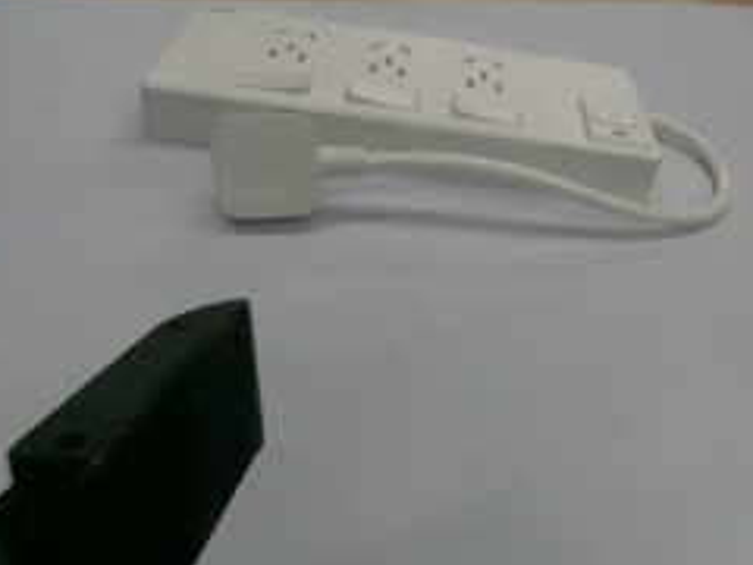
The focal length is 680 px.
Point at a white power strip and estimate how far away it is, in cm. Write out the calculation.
Position in the image: (393, 92)
Endpoints: (154, 68), (652, 130)
Span in the image = sqrt((652 - 154)^2 + (130 - 68)^2) = 502 px
Real span: about 21.0 cm
Depth = focal length * real span / span in the image = 680 * 21.0 / 502 = 28.4 cm
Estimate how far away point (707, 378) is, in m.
0.233
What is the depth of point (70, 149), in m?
0.266
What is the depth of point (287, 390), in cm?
20.0
